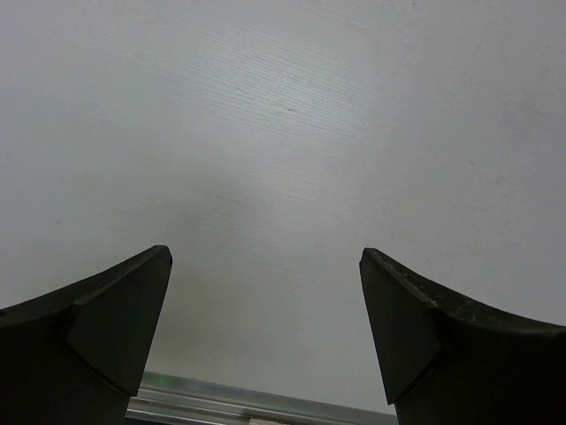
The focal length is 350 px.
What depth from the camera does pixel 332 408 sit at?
1.295 feet

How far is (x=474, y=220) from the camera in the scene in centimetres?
38.7

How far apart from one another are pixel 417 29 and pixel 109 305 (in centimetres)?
38.2

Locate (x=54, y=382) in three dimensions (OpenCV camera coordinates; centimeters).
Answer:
(-4.9, 3.7, 7.6)

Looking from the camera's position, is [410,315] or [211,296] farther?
[211,296]

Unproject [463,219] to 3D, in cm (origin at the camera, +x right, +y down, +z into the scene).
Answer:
(20.9, 0.4, 38.5)

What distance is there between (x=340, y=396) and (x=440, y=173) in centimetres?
27.2

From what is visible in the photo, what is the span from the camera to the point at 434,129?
1.204ft

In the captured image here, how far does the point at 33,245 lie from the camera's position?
0.320 metres

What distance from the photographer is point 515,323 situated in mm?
67

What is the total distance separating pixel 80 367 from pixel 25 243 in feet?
0.978

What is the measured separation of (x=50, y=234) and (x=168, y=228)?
10.7cm

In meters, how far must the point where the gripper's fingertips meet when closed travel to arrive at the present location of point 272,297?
0.224

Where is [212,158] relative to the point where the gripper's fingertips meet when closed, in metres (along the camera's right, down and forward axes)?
(-0.056, -0.072, 0.186)

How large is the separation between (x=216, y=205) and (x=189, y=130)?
2.98 inches

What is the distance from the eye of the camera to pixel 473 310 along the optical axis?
79 millimetres

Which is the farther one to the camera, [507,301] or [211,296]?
[507,301]

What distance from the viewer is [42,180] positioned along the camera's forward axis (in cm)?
31.4

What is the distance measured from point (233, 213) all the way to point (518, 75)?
343 mm

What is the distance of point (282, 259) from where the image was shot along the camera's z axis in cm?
35.9

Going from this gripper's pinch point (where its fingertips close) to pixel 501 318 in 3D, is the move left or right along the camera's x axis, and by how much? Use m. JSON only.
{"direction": "right", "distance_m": 0.054}

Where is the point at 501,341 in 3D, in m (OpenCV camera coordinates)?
(0.035, 0.020, 0.054)

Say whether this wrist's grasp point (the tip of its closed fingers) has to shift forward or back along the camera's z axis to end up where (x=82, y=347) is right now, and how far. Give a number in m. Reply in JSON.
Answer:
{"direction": "back", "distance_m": 0.063}

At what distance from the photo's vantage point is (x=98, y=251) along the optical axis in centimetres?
33.0

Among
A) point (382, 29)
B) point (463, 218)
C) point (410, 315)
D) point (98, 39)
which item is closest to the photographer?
point (410, 315)

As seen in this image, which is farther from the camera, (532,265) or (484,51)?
(532,265)

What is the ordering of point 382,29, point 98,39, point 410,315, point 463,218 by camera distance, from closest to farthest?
point 410,315
point 98,39
point 382,29
point 463,218
